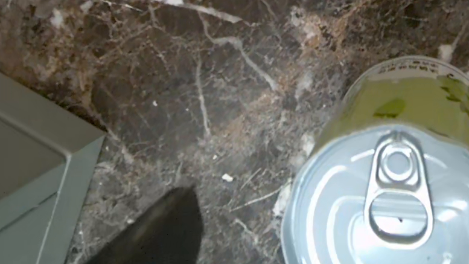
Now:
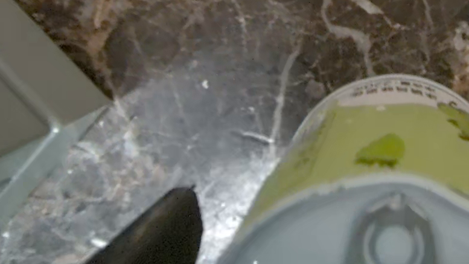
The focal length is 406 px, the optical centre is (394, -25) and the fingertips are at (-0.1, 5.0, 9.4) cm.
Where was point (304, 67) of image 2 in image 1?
[207, 72]
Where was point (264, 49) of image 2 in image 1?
[180, 69]
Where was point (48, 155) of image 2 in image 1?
[77, 175]
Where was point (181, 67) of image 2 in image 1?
[138, 97]
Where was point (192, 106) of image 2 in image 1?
[152, 119]
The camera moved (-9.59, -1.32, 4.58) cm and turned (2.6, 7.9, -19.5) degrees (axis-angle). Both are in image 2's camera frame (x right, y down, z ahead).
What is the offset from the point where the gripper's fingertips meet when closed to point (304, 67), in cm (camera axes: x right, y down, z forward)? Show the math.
In image 1: (207, 72)
Lens distortion: small
With the camera's turn undone = (207, 72) rotated by (-2.6, -7.9, 19.5) degrees = (105, 16)
Shift in x = 105 - 304 = -199 px
Pixels from centre = 105 - 394 = -289 px
Depth = (focal length * move right - pixels from centre * move ahead) / shift = (406 * (-9.59) - (-289) * 4.58) / (-199) = (-3893.54 - (-1323.62)) / (-199) = -2569.92 / (-199) = 12.9 cm
Right of the camera: about -2.8 cm
Down from the camera: about 2.7 cm
Offset = (right, down, depth) - fingertips = (-2.8, 2.7, 12.9) - (-0.1, 5.0, 9.4) = (-2.7, -2.3, 3.5) cm
Between the fingers? no
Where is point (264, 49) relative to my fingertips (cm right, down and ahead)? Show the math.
In image 1: (180, 69)
Lens distortion: small
With the camera's turn undone = (180, 69) rotated by (-2.6, -7.9, 19.5) degrees = (76, 3)
Shift in x = 76 - 264 = -188 px
Pixels from centre = 76 - 394 = -318 px
Depth = (focal length * move right - pixels from centre * move ahead) / shift = (406 * (-9.59) - (-318) * 4.58) / (-188) = (-3893.54 - (-1456.44)) / (-188) = -2437.1 / (-188) = 13.0 cm
Right of the camera: about -4.1 cm
Down from the camera: about 2.2 cm
Offset = (right, down, depth) - fingertips = (-4.1, 2.2, 13.0) - (-0.1, 5.0, 9.4) = (-4.0, -2.8, 3.6) cm
Between the fingers? no
